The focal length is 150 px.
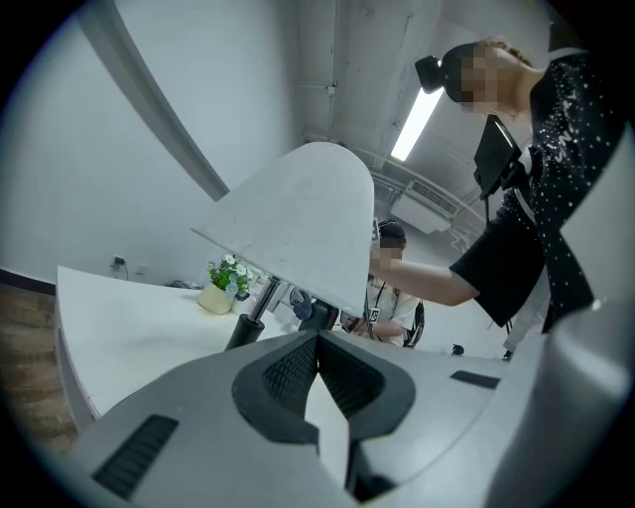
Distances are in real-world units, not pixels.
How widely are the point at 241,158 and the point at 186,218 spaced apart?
33.35 inches

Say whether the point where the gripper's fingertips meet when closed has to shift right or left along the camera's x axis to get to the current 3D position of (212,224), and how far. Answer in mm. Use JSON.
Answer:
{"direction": "left", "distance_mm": 80}

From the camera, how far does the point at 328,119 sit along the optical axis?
1635 millimetres

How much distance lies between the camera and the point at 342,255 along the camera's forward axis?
0.112 m

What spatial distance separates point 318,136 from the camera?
1.975m

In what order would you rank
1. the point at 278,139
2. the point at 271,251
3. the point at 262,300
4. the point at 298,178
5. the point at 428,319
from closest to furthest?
1. the point at 271,251
2. the point at 298,178
3. the point at 262,300
4. the point at 278,139
5. the point at 428,319

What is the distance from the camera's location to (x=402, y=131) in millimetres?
1223

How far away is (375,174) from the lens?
89.50 inches

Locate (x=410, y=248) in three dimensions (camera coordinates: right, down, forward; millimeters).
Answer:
(1760, -120, 2565)

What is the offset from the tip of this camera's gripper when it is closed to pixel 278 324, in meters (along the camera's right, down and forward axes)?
(-0.185, 0.269, 0.531)

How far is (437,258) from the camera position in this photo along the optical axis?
250.7cm

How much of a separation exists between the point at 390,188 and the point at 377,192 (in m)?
0.407

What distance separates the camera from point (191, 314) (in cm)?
30.7

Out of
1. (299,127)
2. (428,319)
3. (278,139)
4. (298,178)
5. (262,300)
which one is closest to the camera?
(298,178)

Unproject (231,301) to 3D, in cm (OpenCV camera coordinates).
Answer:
(-28.9, 15.7, 45.7)

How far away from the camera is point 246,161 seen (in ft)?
4.652

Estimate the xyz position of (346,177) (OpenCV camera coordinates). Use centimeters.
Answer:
(3.0, -7.8, 13.9)

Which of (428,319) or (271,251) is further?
(428,319)

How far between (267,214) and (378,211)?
119.07 inches

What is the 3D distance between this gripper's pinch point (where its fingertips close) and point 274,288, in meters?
0.100

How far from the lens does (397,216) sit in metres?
2.579

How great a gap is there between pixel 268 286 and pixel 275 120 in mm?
2129

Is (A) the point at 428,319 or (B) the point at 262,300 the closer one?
(B) the point at 262,300

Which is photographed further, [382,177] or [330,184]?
[382,177]

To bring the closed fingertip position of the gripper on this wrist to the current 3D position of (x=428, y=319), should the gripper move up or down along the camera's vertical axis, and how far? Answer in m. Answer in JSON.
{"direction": "down", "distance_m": 1.119}

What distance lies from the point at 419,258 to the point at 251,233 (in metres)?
3.121

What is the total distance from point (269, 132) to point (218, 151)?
75.1cm
